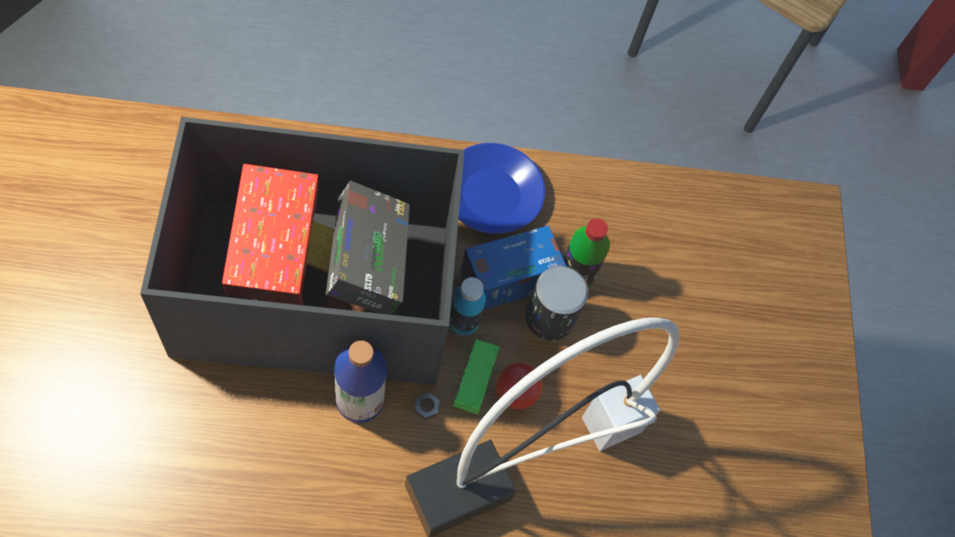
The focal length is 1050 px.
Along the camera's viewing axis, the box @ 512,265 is 1.52 m out.
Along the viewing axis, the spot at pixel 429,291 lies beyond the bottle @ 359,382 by 0.22 m.
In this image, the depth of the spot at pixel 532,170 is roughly 1.66 m.
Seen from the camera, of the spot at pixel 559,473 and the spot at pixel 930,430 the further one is the spot at pixel 930,430.
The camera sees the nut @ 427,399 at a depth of 1.49 m.
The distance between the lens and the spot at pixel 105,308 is 1.50 m.
